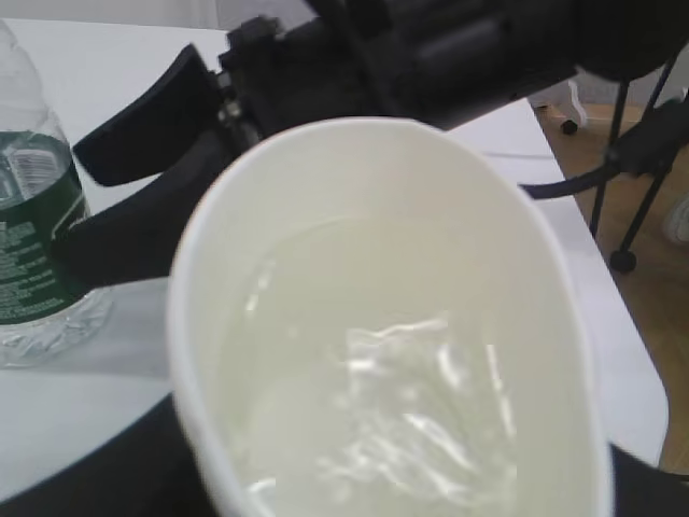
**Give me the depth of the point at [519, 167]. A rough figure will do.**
36 centimeters, roughly.

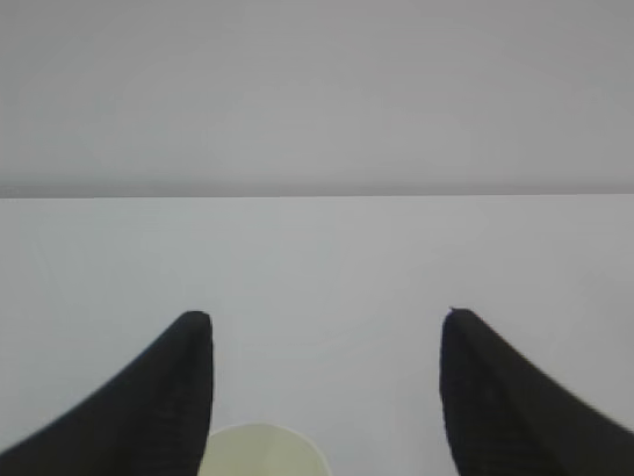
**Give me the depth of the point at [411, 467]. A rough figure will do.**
36 centimeters, roughly.

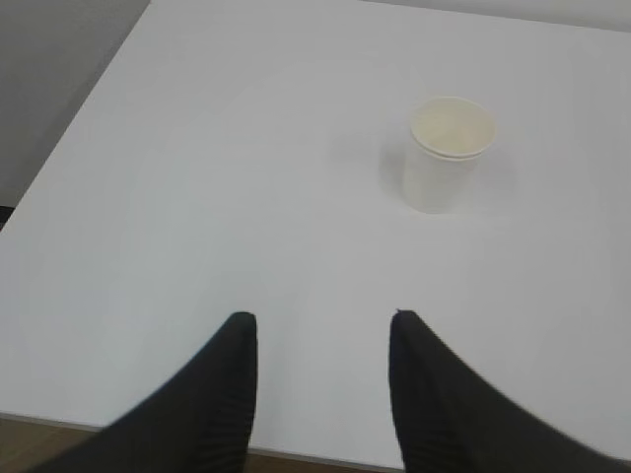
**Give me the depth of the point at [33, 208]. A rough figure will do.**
44 centimeters, roughly.

